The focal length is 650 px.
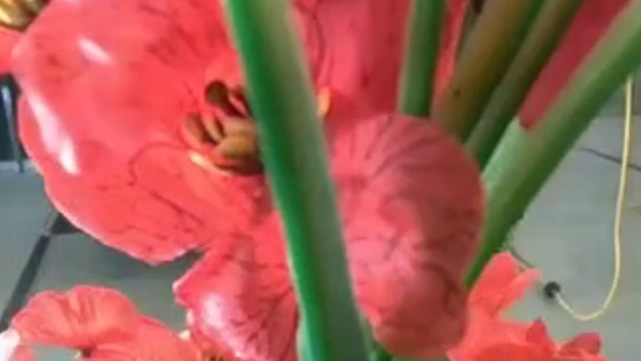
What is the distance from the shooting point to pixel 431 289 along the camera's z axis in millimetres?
74

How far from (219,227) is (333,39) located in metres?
0.03

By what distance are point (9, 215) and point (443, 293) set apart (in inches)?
163.41

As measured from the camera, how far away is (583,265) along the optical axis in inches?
115.50

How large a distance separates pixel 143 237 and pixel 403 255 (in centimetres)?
3.5

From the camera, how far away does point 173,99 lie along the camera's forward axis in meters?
0.08

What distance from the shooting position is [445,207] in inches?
2.95

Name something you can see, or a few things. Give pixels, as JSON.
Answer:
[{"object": "red flower stem", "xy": [279, 203]}]

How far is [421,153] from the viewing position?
7.6cm

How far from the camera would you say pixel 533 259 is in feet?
9.84

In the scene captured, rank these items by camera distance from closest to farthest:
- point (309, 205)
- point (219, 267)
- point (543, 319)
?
point (309, 205)
point (219, 267)
point (543, 319)

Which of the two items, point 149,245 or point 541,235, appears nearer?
point 149,245

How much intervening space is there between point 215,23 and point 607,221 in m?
3.66

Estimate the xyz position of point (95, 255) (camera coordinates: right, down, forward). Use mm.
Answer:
(-1124, 373, 3141)

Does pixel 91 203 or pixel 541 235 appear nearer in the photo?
pixel 91 203

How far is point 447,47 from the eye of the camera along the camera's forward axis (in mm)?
84

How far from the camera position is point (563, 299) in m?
2.63

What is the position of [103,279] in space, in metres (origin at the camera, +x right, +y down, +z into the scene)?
(-0.995, 0.452, 2.876)
